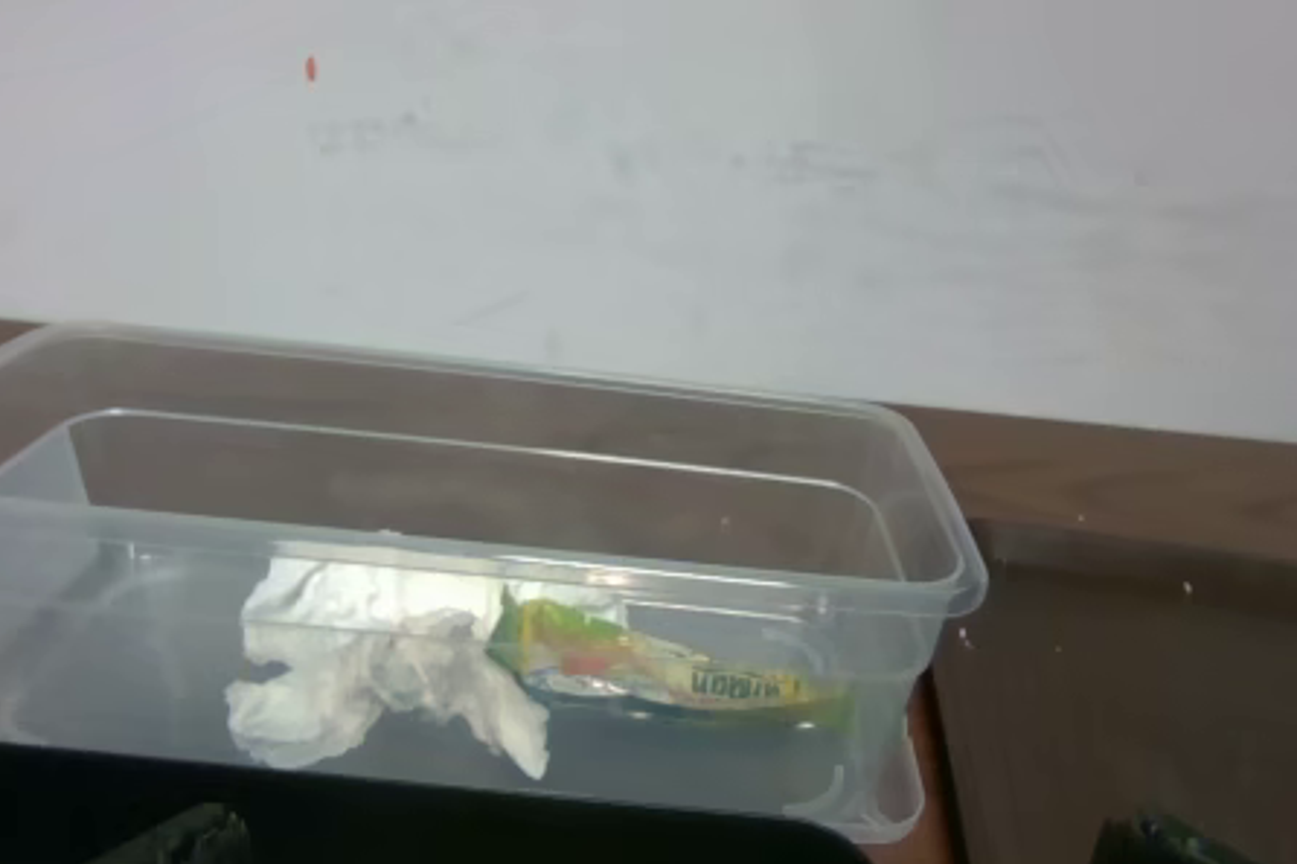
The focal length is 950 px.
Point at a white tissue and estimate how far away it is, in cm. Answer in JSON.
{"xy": [373, 629], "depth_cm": 26.1}
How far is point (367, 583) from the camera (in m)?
0.253
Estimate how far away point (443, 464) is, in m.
0.375
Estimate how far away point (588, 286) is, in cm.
58.6
